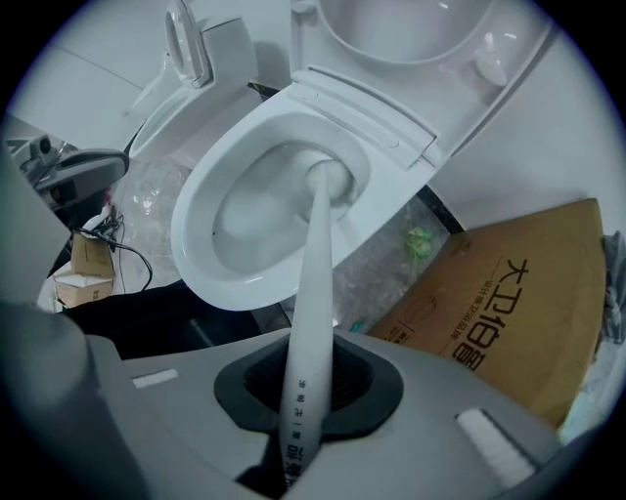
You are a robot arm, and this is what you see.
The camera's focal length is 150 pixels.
**Question:** Where in the image do you see the toilet brush, and how far from the camera (in cm)?
**Answer:** (319, 244), 11.8 cm

**Question:** Identify whichever of the point at (282, 282) and the point at (279, 208) lies farther from the camera.
**Answer:** point at (279, 208)

